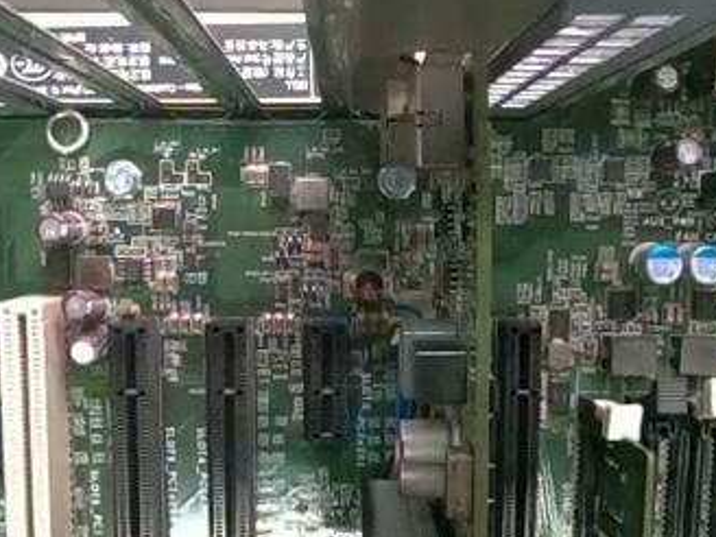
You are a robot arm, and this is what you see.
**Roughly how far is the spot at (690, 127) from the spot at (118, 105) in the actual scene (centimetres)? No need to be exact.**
12cm

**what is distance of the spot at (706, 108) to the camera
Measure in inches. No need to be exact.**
7in

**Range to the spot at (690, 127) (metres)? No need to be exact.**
0.19m

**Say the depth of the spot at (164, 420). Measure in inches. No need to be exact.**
7in

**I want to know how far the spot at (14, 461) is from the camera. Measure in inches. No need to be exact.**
7in

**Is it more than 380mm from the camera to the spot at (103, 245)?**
no

